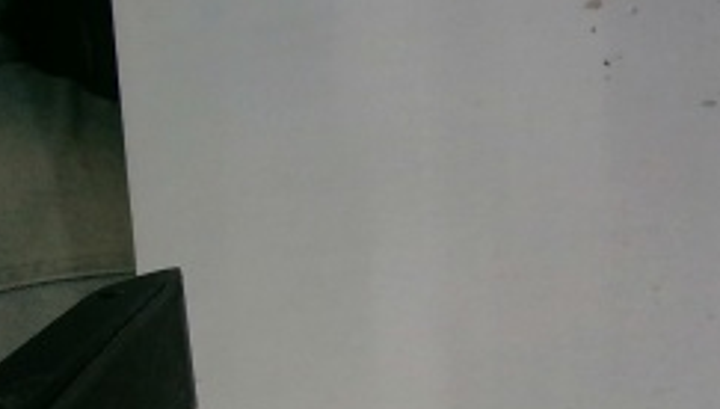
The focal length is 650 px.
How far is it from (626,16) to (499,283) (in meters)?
0.112

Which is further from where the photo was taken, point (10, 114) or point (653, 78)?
point (10, 114)

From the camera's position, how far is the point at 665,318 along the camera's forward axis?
0.773 feet

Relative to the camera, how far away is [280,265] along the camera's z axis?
10.09 inches

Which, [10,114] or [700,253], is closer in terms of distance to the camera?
[700,253]

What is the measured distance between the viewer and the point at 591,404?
239 millimetres

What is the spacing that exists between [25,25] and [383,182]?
0.379 metres

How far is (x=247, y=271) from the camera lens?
0.846ft

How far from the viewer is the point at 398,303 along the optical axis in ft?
0.819

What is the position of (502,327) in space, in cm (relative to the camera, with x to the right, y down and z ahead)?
(5.6, 4.8, 24.4)

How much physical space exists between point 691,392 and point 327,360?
0.143 m

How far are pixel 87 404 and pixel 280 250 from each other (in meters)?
0.186

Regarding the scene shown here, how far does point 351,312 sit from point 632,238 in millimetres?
113

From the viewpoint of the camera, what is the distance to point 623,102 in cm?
24.0

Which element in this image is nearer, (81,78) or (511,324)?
(511,324)

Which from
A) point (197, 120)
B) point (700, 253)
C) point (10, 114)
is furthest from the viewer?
point (10, 114)

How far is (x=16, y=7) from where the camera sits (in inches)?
19.94

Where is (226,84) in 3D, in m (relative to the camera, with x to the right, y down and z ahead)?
(-0.051, -0.046, 0.260)

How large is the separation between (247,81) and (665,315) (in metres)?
0.185

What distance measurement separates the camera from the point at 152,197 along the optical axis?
26.4 centimetres

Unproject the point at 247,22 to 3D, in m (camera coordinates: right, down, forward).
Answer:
(-0.042, -0.070, 0.260)

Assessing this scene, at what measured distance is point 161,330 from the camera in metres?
0.088

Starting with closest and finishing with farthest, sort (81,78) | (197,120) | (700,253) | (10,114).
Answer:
(700,253) < (197,120) < (10,114) < (81,78)
